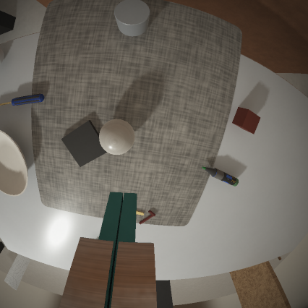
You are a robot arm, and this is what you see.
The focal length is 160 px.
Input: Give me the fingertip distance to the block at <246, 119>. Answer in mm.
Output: 217 mm
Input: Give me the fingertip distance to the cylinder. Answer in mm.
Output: 211 mm
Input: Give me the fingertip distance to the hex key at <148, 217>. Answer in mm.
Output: 191 mm
